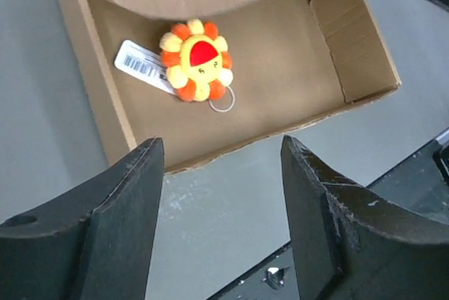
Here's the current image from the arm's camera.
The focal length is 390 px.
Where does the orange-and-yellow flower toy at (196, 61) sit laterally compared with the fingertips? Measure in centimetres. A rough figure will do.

2 centimeters left

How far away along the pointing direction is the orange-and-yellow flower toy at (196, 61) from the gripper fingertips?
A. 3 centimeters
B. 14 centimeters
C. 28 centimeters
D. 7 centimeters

B. 14 centimeters

